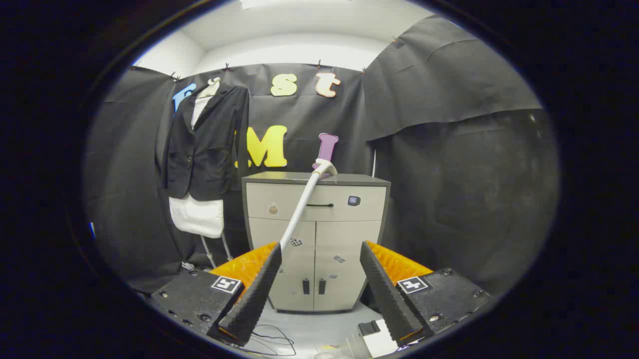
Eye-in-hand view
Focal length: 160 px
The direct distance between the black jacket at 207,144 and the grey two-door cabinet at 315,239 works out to 60.7 centimetres.
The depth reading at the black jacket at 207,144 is 51.4 centimetres.
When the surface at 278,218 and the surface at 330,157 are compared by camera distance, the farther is the surface at 330,157.
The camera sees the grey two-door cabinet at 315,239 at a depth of 53.5 centimetres.
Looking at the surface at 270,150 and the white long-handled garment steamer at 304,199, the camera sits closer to the white long-handled garment steamer at 304,199.
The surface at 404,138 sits 76.2 centimetres from the camera.
